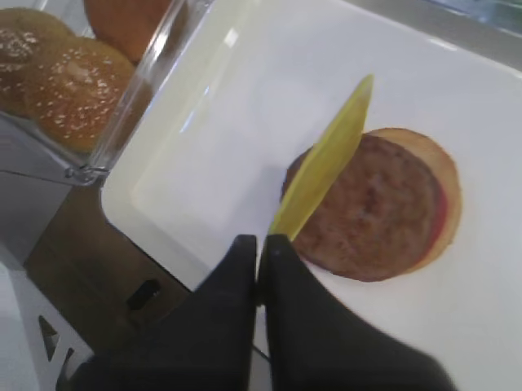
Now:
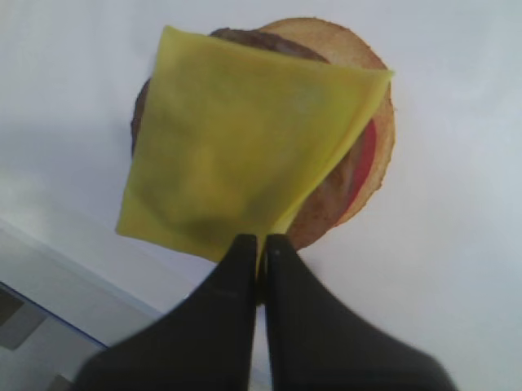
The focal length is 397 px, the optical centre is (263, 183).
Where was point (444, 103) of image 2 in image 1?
[499, 188]
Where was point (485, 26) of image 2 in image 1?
out of view
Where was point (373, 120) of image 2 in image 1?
[444, 194]
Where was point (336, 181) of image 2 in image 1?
[417, 229]
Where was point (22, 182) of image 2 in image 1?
[197, 223]
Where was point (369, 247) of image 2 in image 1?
[442, 291]
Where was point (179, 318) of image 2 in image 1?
on the gripper
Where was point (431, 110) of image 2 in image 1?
[489, 193]
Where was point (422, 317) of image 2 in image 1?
[486, 351]
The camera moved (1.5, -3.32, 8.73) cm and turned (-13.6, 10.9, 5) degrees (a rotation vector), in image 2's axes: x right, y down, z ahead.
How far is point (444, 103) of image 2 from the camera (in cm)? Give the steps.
In image 1: (499, 188)
Lens distortion: small
With the camera's turn undone = (499, 188) rotated by (13.6, -10.9, -5) degrees = (407, 79)
Parallax in x = 407 - 444 = -37 px
Pixels from centre = 407 - 263 = 144 px
Depth = (focal length · move right - pixels from centre · move ahead) / parallax = (397 · 1.5 - 144 · 8.73) / (-37) = (595.5 - 1257.12) / (-37) = -661.62 / (-37) = 17.9 cm
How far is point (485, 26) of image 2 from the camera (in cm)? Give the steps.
In image 1: out of view, so can't triangulate
Estimated depth ≈ 17.1 cm
